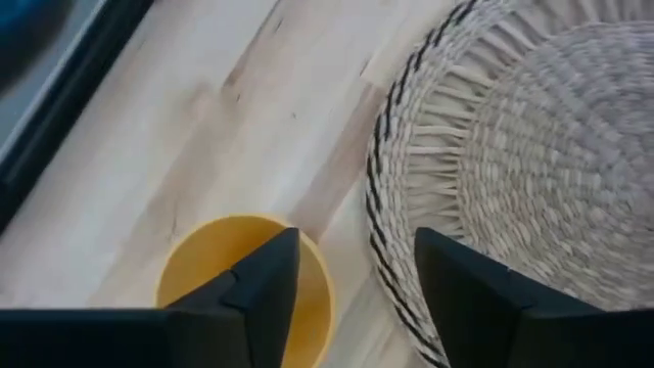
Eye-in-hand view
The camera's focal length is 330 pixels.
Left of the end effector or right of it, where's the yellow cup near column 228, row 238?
left
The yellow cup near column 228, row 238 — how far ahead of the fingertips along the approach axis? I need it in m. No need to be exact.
0.04 meters
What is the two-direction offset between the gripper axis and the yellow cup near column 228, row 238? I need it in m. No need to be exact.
left 0.06 meters; down 0.02 meters
